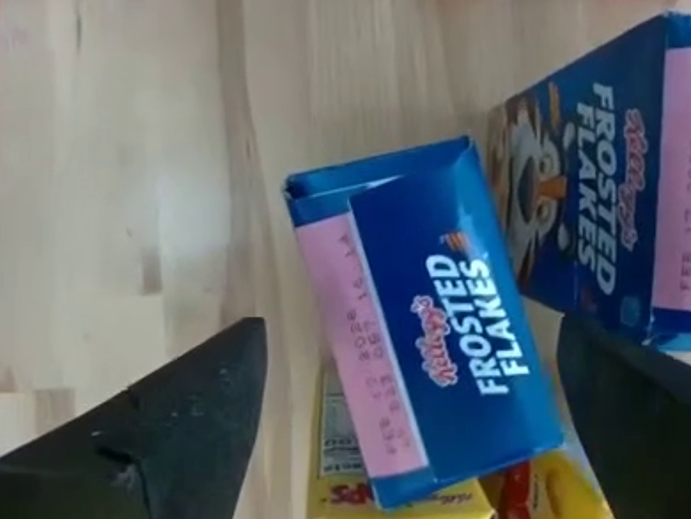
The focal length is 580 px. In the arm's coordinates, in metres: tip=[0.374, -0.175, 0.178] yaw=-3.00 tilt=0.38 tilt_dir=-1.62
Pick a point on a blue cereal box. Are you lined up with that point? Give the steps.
Blue cereal box: at (449, 392)
Where the gripper would land: (424, 343)
Offset right in the image: about 0.005 m
Offset up in the image: about -0.010 m
Image right, in the arm's axes = (cos(yaw), sin(yaw)) = (cos(-3.00), sin(-3.00)) = (-0.990, -0.141)
Image up, in the arm's axes = (-sin(yaw), cos(yaw)) = (0.141, -0.990)
Move = offset right * image right + offset up * image up = 0.005 * (-0.990, -0.141) + (-0.010) * (0.141, -0.990) = (-0.006, 0.009) m
Goal = tip + move = (0.374, -0.175) + (-0.006, 0.009) = (0.368, -0.166) m
Length of the move = sqrt((-0.006)^2 + 0.009^2) = 0.011 m
Lined up (within 0.02 m)? 0.011 < 0.02, so yes
